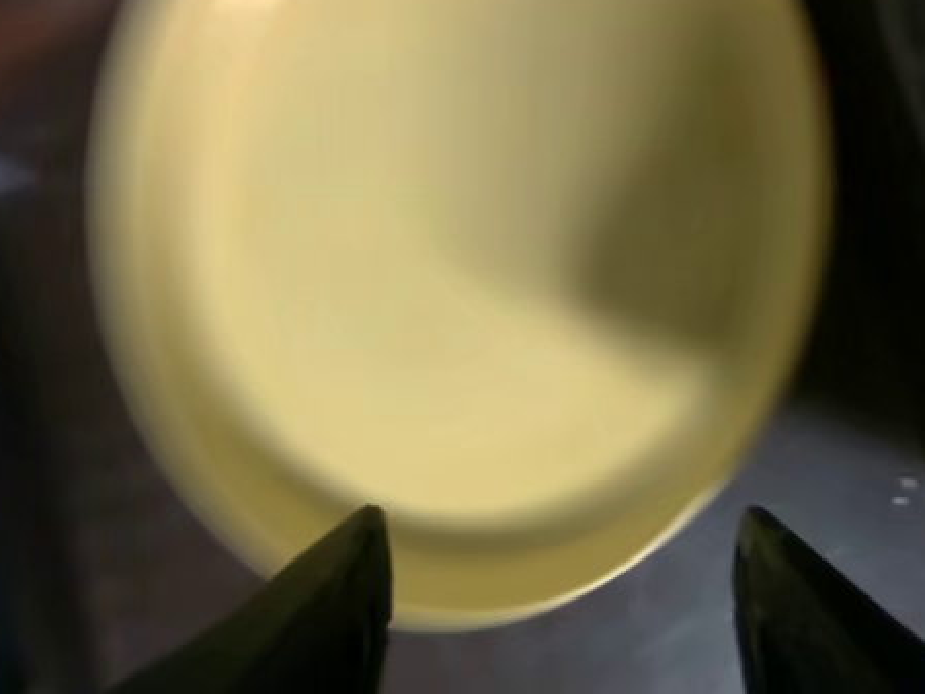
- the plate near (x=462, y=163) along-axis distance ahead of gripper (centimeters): 9.7
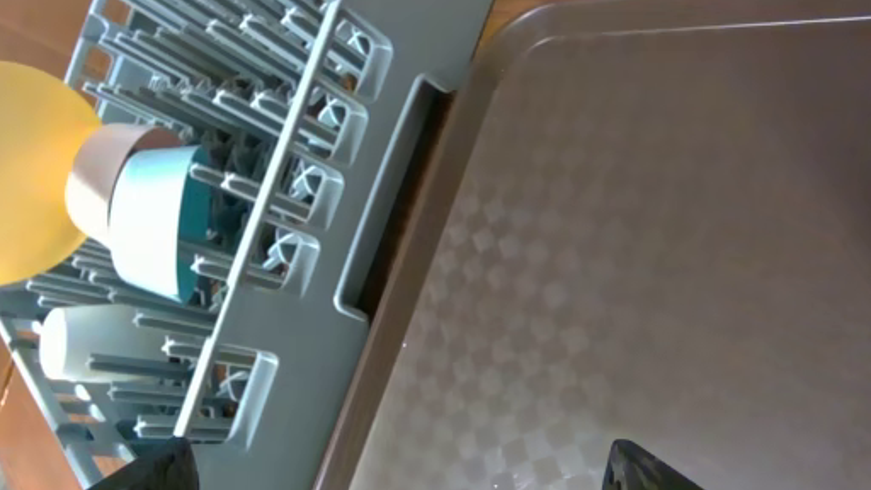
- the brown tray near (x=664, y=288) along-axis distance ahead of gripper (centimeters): 14.7
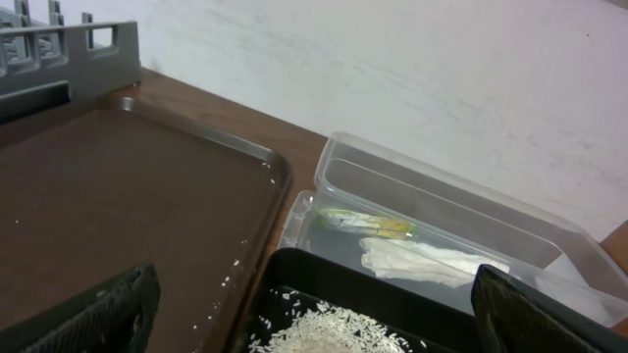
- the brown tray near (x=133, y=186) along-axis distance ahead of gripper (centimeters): 22.9
